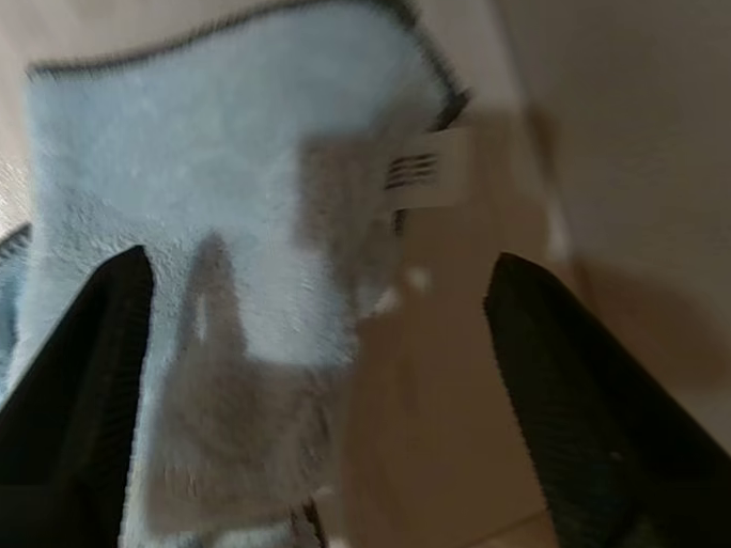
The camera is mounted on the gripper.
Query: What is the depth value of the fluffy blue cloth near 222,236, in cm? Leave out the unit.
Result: 16.6
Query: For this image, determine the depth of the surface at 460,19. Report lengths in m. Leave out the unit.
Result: 0.233
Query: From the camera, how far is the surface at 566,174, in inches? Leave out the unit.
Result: 8.9
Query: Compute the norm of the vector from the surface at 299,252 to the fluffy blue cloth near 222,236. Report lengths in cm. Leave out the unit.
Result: 1.9
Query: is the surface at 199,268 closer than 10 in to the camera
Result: yep
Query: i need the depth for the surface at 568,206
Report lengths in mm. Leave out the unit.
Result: 235
